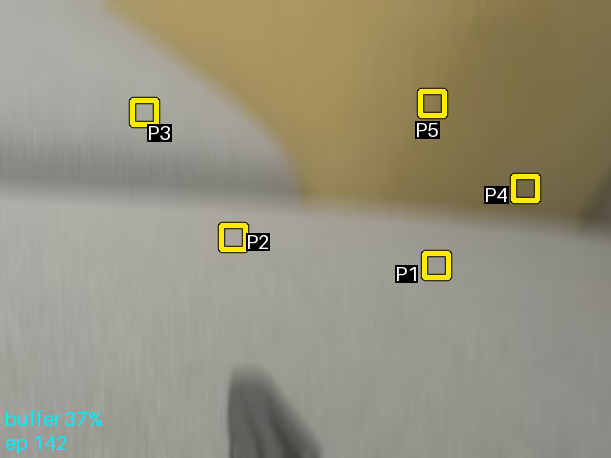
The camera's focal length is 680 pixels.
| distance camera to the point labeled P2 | 0.379 m |
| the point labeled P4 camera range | 0.781 m |
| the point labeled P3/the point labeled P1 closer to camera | The point labeled P1 |
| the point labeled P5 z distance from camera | 0.692 m |
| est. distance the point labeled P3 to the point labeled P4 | 0.391 m |
